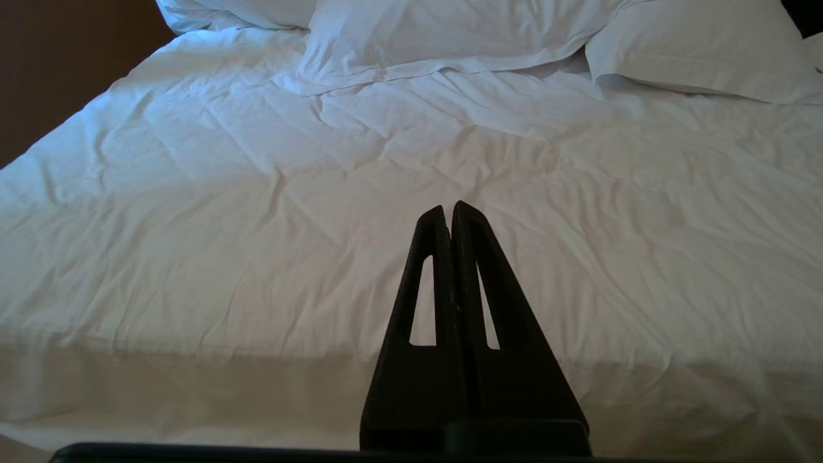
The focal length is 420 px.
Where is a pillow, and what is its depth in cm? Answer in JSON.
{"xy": [378, 40], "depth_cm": 91.1}
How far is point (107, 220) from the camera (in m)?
0.618
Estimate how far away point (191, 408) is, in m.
0.594
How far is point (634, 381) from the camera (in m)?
0.461
